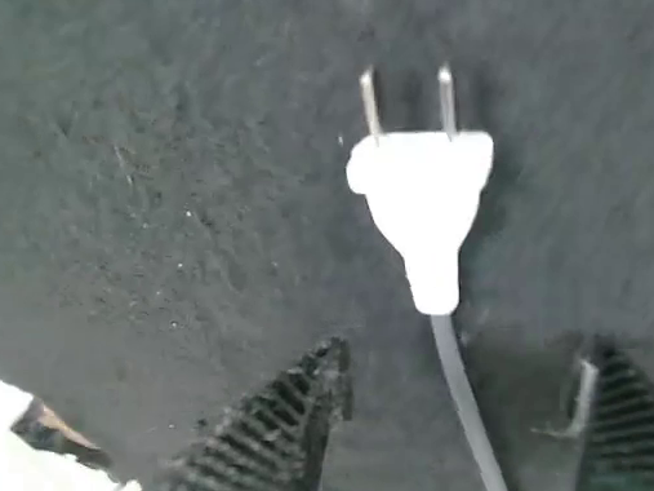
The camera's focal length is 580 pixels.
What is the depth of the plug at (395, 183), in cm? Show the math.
True span ≈ 2.5 cm
Edge pixels: (347, 176), (478, 197)
Span in pixels = √((478 - 347)² + (197 - 176)²) = 133 px
Distance = focal length × true span / span in pixels = 580 × 2.5 / 133 = 10.9 cm
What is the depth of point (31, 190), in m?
0.147
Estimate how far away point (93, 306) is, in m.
0.167
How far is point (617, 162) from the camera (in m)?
0.105
